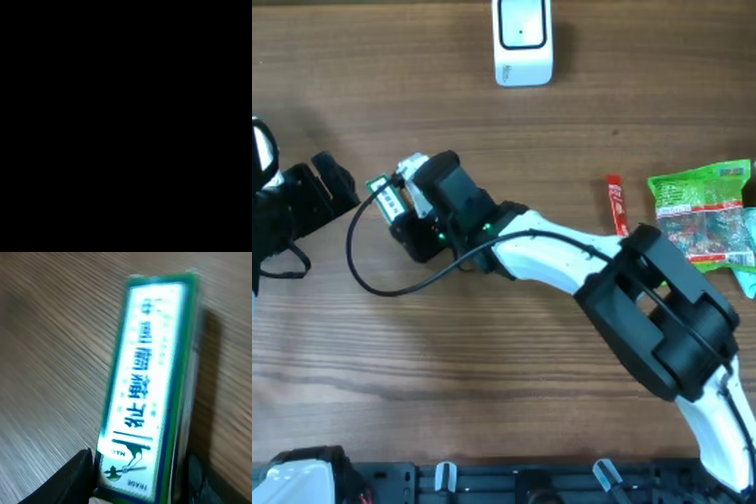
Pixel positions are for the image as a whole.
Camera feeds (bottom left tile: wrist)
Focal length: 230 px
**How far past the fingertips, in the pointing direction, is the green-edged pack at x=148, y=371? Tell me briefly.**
Something like 0.006 m.

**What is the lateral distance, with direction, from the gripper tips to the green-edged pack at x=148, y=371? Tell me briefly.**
Just about 0.004 m right.

